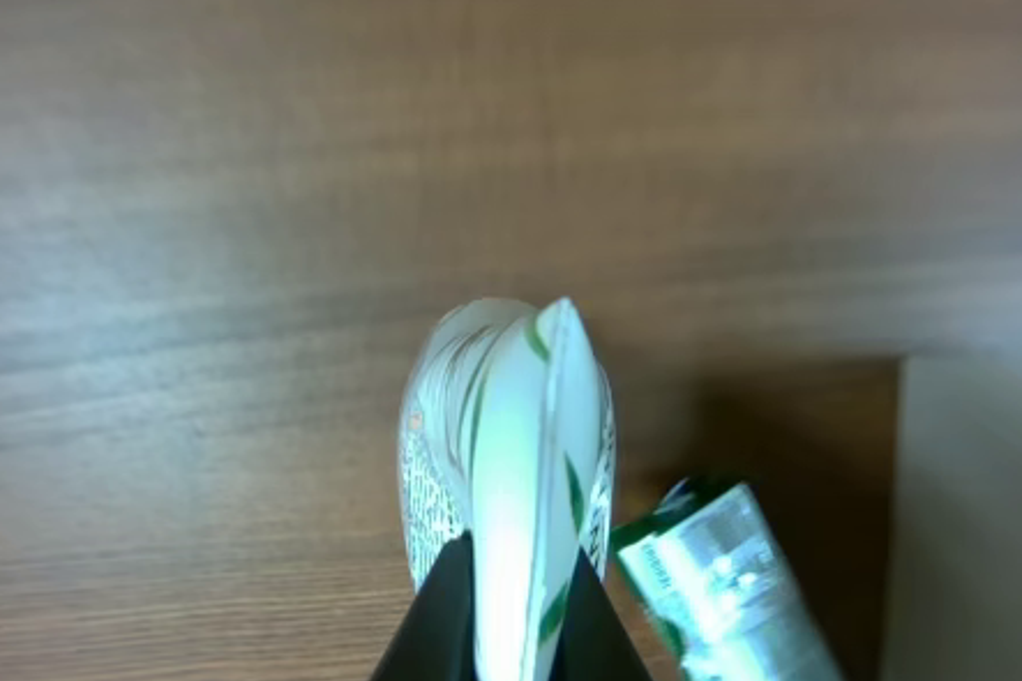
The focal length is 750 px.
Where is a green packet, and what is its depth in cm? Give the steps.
Position in the image: (700, 562)
Endpoints: (663, 637), (790, 575)
Size in pixels = sqrt((790 - 663)**2 + (637 - 575)**2) = 141 px
Physical size ~ 5.2 cm
Distance from the camera = focal length * physical size / size in pixels = 750 * 5.2 / 141 = 27.7 cm
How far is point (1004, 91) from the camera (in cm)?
32.1
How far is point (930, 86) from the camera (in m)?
0.319
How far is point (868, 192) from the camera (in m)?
0.314
